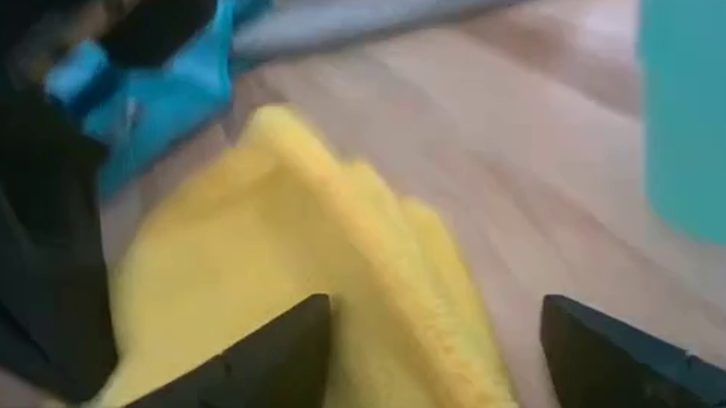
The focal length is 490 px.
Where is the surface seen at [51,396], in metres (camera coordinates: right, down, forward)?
(-0.070, 0.044, 0.111)

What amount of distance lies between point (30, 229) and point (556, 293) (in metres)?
0.121

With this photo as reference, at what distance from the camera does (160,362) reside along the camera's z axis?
11.0cm

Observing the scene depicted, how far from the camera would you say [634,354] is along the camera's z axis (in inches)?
2.79

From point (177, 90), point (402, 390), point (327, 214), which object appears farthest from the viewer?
point (177, 90)

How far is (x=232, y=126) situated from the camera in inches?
7.53

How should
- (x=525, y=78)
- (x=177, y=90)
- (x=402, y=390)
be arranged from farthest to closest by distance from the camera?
(x=177, y=90), (x=525, y=78), (x=402, y=390)

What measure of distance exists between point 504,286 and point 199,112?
14.1cm

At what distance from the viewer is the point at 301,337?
0.082 m

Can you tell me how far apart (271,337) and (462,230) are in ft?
0.200

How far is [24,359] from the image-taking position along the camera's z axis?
0.108m

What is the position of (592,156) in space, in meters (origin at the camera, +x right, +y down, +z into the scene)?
(0.062, -0.013, 0.129)

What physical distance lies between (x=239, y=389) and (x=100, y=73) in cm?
17.3

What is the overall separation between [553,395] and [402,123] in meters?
0.100

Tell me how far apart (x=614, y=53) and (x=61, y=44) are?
0.551 ft

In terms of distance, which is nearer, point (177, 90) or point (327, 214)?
point (327, 214)

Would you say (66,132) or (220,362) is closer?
(220,362)

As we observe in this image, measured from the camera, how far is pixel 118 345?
0.115 metres

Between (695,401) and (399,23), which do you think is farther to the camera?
(399,23)

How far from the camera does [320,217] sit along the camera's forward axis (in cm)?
11.9

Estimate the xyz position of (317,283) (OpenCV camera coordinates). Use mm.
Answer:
(-10, 18, 113)

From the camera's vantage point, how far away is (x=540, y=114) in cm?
14.7

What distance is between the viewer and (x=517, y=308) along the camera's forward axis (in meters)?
0.105
